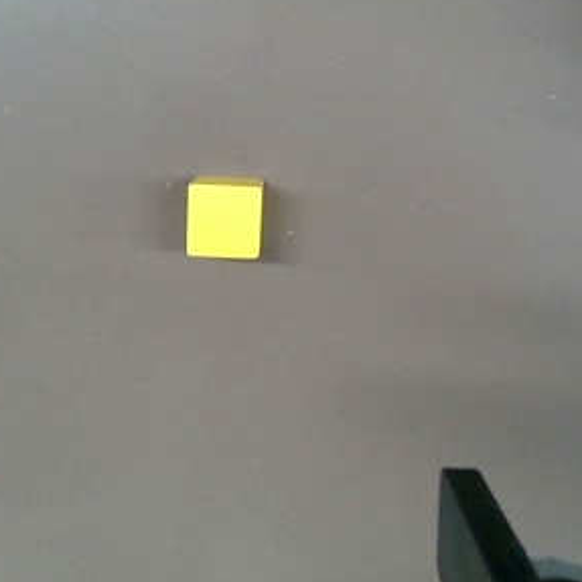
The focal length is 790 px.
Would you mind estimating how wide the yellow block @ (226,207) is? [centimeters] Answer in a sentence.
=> Width-wise, the yellow block @ (226,207) comes in at 5.1 cm.
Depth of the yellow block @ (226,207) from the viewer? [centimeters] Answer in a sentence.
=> The depth of the yellow block @ (226,207) is 55.2 cm.
